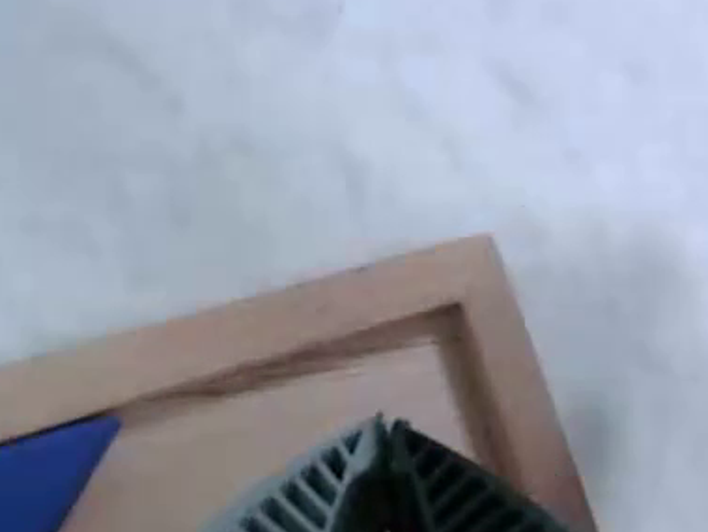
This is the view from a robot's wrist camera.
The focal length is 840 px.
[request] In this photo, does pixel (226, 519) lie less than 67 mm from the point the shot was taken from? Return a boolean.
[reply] false
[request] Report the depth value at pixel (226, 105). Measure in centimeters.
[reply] about 14.2 cm
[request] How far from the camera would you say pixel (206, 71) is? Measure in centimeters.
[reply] about 14.3 cm
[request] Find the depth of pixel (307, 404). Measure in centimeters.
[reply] about 13.0 cm
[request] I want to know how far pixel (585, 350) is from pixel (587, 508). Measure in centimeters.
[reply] about 2.7 cm
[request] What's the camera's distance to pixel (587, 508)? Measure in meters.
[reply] about 0.130 m
